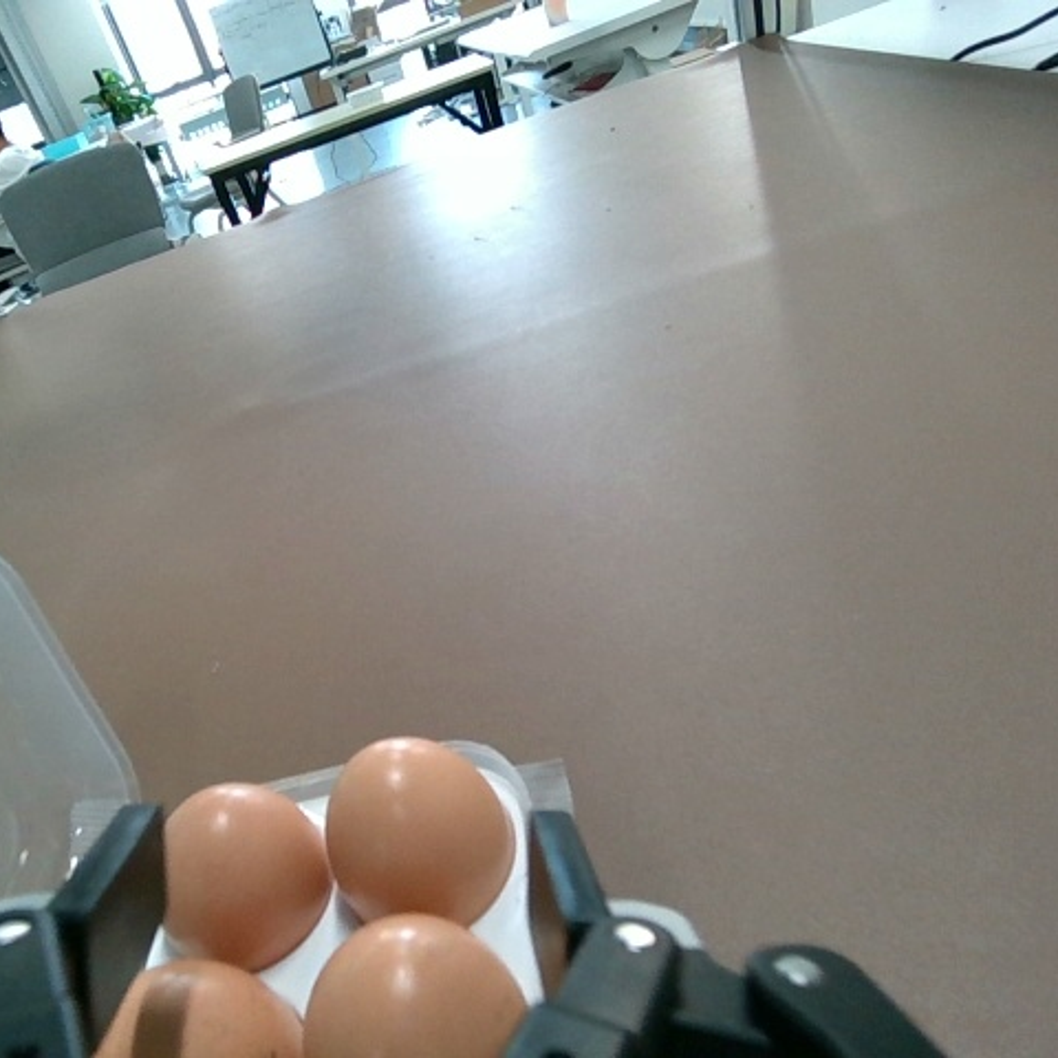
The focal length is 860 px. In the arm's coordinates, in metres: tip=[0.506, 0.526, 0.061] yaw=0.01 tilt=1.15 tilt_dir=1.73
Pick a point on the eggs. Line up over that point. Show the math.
Eggs: pixel (422, 829)
Going straight down, the gripper lands at: (394, 918)
Error right in the picture: about 0.010 m
Error up in the picture: about 0.013 m
Picture right, in the arm's axes = (cos(yaw), sin(yaw)) = (cos(0.01), sin(0.01)) = (1.000, 0.010)
Picture up, in the arm's axes = (-sin(yaw), cos(yaw)) = (-0.010, 1.000)
Move = error right * picture right + error up * picture up = 0.010 * (1.000, 0.010) + 0.013 * (-0.010, 1.000) = (0.010, 0.013) m
New position = tip + move = (0.506, 0.526) + (0.010, 0.013) = (0.516, 0.539) m
Length of the move = sqrt(0.010^2 + 0.013^2) = 0.016 m
Lined up to begin with (within 0.02 m)? 0.016 < 0.02, so yes
